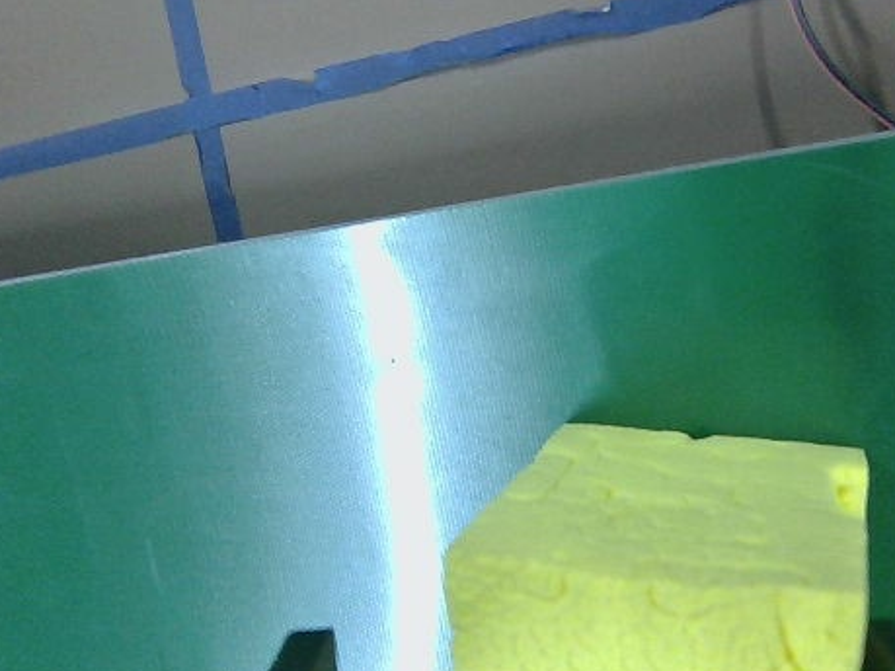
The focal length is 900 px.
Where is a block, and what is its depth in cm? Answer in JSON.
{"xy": [661, 617], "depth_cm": 12.6}
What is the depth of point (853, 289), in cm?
16.5
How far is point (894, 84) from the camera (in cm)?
21.7
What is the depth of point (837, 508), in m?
0.146
